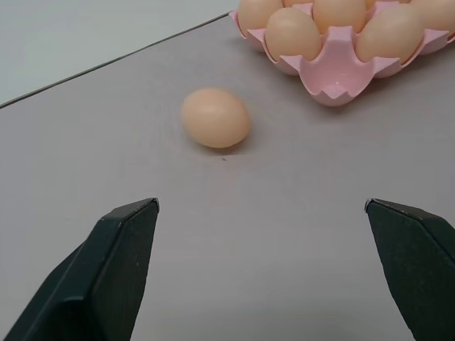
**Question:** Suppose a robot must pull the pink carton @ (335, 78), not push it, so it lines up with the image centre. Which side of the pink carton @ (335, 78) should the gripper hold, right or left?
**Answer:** Left.

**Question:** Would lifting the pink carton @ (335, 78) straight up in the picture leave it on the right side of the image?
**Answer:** Yes.

